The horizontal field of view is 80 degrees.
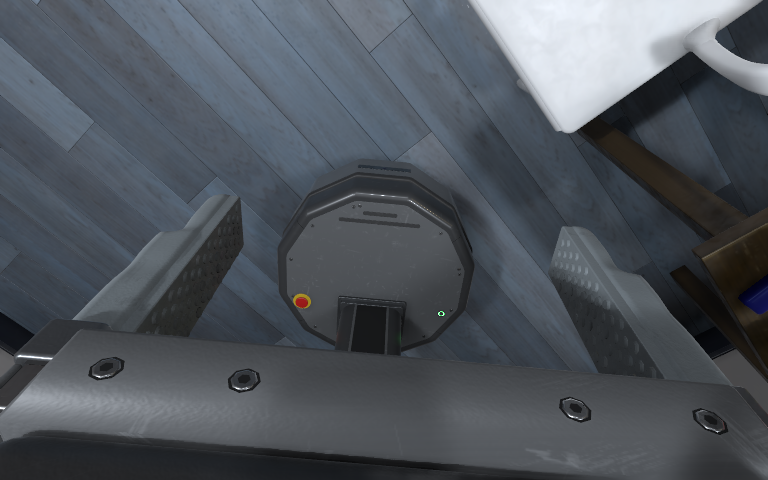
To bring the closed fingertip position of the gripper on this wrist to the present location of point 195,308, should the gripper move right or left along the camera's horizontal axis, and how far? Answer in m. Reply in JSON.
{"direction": "left", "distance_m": 0.057}

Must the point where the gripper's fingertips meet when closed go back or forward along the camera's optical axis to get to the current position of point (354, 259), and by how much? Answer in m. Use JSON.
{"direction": "forward", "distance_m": 0.997}

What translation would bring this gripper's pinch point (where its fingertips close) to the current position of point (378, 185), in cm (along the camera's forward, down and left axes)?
(94.2, -12.9, 1.9)

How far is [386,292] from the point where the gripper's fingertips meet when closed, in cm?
105.1

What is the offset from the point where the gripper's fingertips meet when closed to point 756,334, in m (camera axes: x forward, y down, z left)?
(0.469, 0.132, -0.507)

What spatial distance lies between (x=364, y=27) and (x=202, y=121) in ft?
1.676

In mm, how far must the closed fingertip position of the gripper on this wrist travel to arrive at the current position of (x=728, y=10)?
870

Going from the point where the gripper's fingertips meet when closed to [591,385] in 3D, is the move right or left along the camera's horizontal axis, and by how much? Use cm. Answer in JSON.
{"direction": "right", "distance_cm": 2.8}

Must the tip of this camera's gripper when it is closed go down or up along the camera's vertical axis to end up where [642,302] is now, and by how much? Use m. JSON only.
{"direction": "down", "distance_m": 0.018}

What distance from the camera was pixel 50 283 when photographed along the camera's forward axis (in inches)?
61.28

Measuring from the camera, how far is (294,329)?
5.297 ft

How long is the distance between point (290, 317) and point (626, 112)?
1197 mm

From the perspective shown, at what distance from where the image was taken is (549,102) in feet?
2.670

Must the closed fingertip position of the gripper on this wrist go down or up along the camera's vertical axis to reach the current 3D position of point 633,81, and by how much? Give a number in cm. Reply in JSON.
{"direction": "up", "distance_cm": 27.1}

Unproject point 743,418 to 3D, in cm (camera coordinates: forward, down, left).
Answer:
(7.1, 2.8, -5.6)

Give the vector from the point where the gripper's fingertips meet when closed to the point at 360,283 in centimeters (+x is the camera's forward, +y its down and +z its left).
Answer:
(103.1, 11.5, 6.6)

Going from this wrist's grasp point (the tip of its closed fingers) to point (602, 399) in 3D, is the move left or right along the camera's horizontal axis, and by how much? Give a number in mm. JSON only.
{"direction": "right", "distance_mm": 29}

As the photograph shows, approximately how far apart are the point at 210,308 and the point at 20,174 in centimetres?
68.2

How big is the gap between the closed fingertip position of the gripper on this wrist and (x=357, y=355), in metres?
0.090

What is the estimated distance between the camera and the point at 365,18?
3.710 ft
